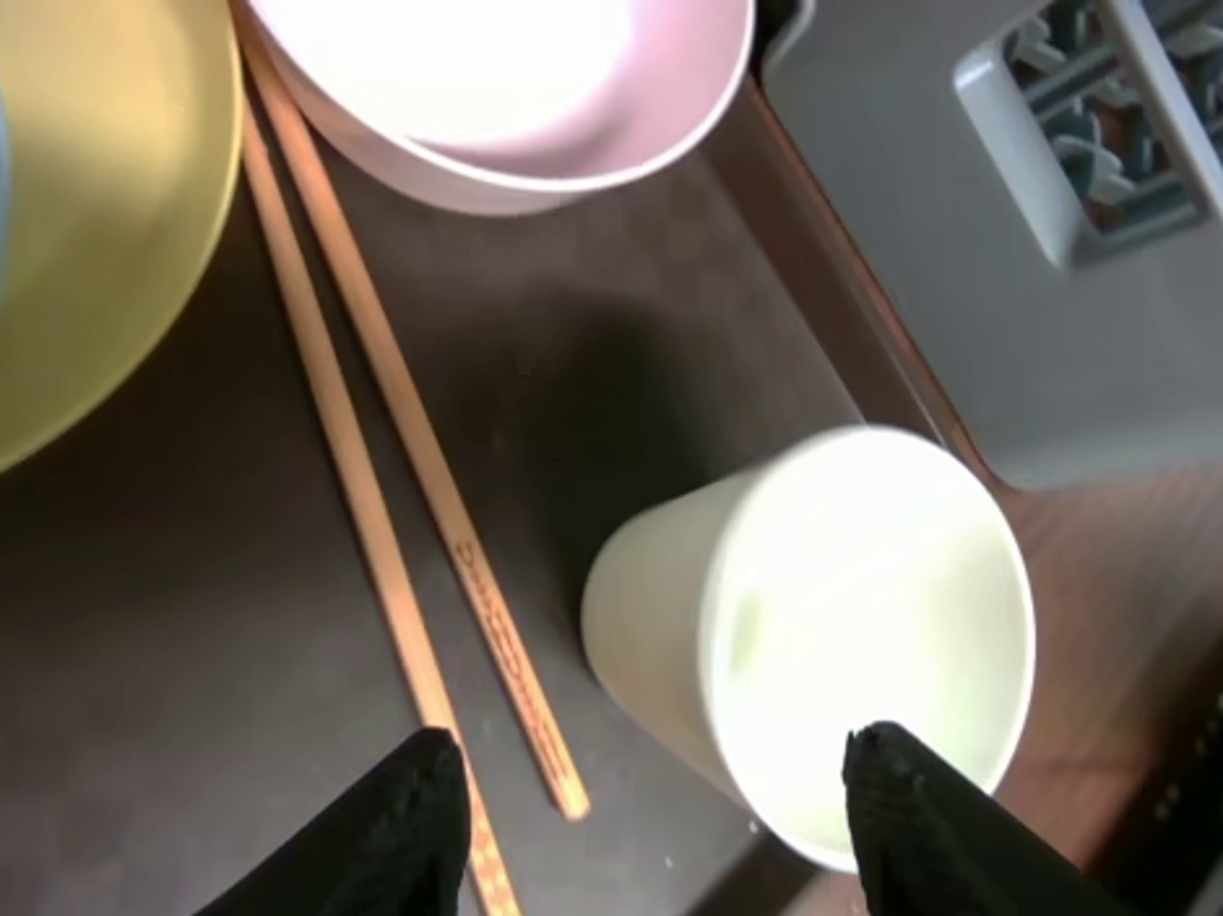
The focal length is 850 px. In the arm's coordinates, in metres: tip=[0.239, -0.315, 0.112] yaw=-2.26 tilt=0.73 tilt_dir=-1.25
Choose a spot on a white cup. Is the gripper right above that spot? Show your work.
White cup: pixel (807, 599)
Where the gripper would land: (431, 677)
Error right in the image ≈ 0.080 m
Error up in the image ≈ 0.019 m
Image right, in the arm's axes = (cos(yaw), sin(yaw)) = (cos(-2.26), sin(-2.26)) = (-0.636, -0.772)
Image up, in the arm's axes = (-sin(yaw), cos(yaw)) = (0.772, -0.636)
Move = error right * image right + error up * image up = 0.080 * (-0.636, -0.772) + 0.019 * (0.772, -0.636) = (-0.036, -0.074) m
New position = tip + move = (0.239, -0.315) + (-0.036, -0.074) = (0.203, -0.389) m
Length of the move = sqrt((-0.036)^2 + (-0.074)^2) = 0.082 m
Lined up (within 0.02 m)? 0.082 >= 0.02, so no
